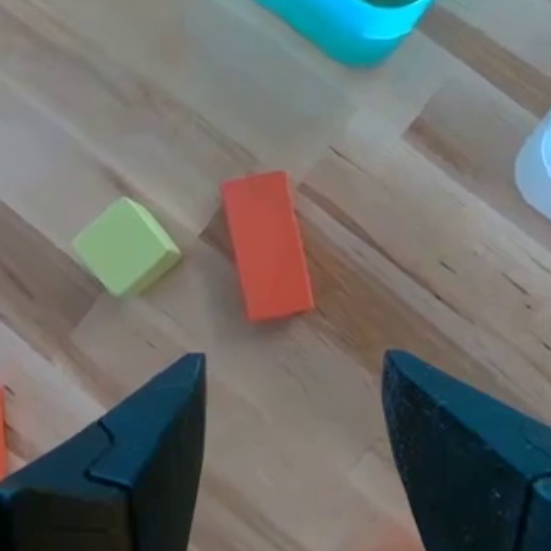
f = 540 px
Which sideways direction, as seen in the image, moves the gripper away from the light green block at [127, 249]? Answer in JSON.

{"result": "right"}

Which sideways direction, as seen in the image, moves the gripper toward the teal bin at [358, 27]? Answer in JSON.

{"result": "right"}

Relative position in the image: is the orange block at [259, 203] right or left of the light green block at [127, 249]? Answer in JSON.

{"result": "right"}

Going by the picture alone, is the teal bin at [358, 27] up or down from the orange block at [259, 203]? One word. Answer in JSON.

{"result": "up"}

